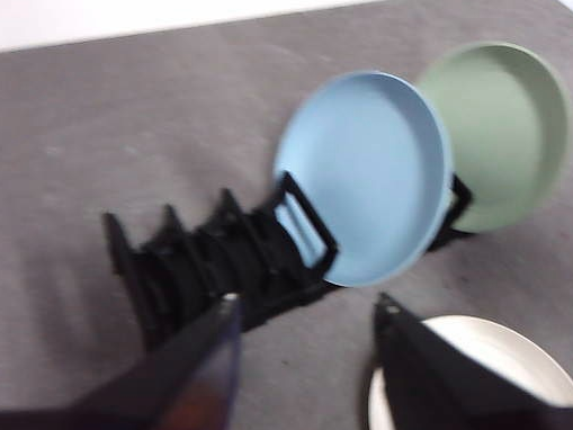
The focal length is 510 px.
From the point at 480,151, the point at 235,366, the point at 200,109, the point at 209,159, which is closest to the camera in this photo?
the point at 235,366

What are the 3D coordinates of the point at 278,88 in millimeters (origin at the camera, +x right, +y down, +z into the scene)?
(-11, -182, 731)

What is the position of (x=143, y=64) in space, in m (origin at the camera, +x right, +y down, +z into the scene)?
(-0.200, -0.211, 0.724)

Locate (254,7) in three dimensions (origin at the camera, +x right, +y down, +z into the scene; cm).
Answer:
(-5.1, -34.1, 83.9)

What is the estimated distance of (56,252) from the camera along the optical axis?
0.511 meters

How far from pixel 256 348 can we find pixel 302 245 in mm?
120

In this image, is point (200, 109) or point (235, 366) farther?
point (200, 109)

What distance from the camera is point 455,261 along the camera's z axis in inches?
22.37

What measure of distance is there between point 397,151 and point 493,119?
0.146 meters

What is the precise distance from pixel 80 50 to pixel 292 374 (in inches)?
28.96

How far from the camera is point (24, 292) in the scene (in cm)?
48.1

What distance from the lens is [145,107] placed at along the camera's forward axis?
665mm

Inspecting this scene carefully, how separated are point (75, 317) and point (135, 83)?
34.9 centimetres

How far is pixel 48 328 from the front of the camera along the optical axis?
46.1 centimetres

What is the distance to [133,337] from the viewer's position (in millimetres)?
466

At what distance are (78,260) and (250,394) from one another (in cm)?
46.8

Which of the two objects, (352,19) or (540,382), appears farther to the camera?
(352,19)

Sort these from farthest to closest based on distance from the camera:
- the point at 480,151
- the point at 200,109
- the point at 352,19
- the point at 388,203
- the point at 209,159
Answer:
the point at 352,19, the point at 200,109, the point at 209,159, the point at 480,151, the point at 388,203

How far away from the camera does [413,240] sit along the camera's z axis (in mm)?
438

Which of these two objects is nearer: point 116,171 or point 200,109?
point 116,171

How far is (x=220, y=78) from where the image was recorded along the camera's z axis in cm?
72.8

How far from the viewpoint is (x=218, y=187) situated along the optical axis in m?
0.595

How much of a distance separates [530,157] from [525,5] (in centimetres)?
66.5
